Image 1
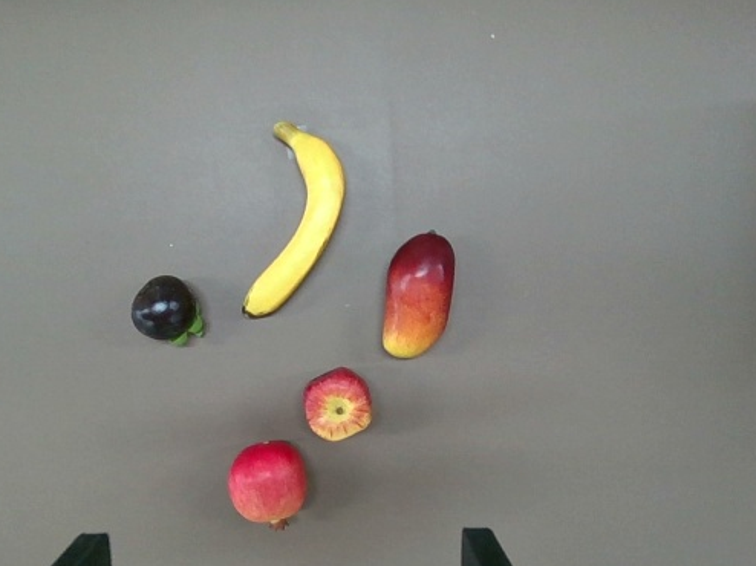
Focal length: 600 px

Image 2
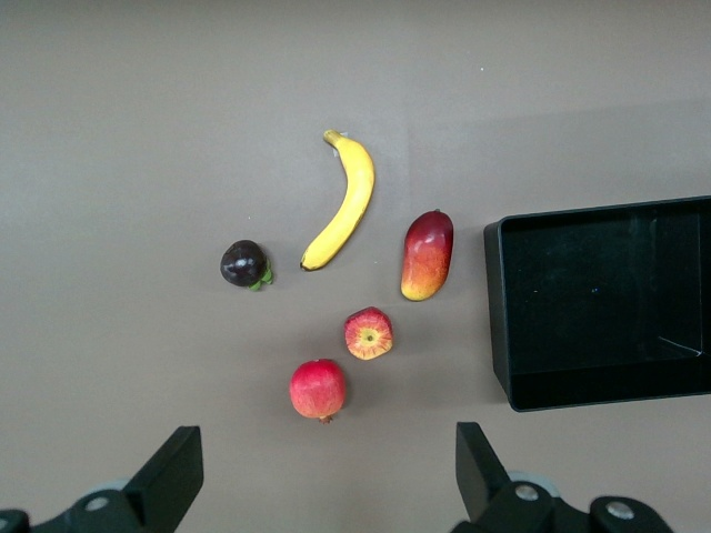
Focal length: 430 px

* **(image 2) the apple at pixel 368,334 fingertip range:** 396 millimeters
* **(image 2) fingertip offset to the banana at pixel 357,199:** Right: 7 millimeters; up: 121 millimeters; forward: 412 millimeters
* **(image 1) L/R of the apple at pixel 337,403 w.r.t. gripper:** Right
